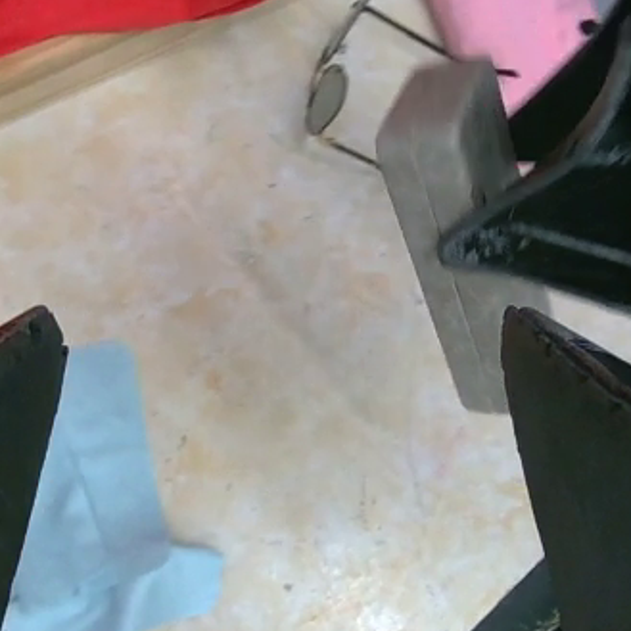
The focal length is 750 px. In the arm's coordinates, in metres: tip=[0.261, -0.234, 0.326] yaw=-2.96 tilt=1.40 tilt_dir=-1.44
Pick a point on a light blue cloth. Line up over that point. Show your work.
Light blue cloth: pixel (104, 576)
Going straight down, the gripper lands at: (128, 535)
Offset right in the picture ≈ -0.010 m
Offset up in the picture ≈ -0.021 m
Picture right, in the arm's axes = (cos(yaw), sin(yaw)) = (cos(-2.96), sin(-2.96)) = (-0.984, -0.181)
Picture up, in the arm's axes = (-sin(yaw), cos(yaw)) = (0.181, -0.984)
Move = offset right × picture right + offset up × picture up = -0.010 × (-0.984, -0.181) + (-0.021) × (0.181, -0.984) = (0.006, 0.022) m
Goal = tip + move = (0.261, -0.234) + (0.006, 0.022) = (0.267, -0.212) m
Length of the move = √(0.006² + 0.022²) = 0.023 m
Already lined up (within 0.02 m)? 0.023 ≥ 0.02, so no
